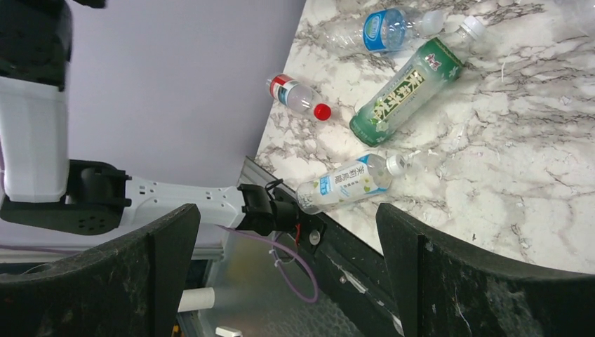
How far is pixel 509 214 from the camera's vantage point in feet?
1.17

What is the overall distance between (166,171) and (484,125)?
2.285ft

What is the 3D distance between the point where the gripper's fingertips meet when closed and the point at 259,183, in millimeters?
666

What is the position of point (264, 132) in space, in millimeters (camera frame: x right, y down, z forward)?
(-97, -104, 831)

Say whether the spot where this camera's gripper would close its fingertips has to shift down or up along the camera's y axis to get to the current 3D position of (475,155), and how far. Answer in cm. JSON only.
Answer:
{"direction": "up", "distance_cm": 3.8}

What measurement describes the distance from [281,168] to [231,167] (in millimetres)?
196

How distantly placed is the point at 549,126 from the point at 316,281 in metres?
0.44

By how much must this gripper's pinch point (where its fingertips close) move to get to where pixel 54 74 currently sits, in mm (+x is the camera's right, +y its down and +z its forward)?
(-217, -106, 125)

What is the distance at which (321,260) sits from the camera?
0.58 m

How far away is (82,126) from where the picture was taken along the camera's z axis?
2.112 ft

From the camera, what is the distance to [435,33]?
0.45 m

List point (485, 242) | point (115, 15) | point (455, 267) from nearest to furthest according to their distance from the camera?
point (455, 267) → point (485, 242) → point (115, 15)

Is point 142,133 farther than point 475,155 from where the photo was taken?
Yes

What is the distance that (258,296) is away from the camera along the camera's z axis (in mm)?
732

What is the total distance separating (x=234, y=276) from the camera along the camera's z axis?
2.740ft

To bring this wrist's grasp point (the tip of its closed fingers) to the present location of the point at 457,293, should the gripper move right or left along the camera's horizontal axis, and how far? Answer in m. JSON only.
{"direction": "right", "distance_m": 0.046}

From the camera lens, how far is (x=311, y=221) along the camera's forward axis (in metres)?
0.62

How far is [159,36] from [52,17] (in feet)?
1.54

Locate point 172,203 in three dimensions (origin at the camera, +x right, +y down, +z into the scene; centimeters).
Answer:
(-20.5, 5.2, 48.8)

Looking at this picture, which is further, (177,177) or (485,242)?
(177,177)

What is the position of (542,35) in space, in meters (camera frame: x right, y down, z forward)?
(0.288, -0.160, 0.357)

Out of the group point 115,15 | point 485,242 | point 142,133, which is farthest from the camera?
point 142,133

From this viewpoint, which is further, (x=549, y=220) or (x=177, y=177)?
(x=177, y=177)

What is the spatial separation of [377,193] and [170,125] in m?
0.53

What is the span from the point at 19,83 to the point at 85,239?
55.3cm

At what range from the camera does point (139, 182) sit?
48.5 cm

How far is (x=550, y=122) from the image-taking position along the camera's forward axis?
1.109 ft
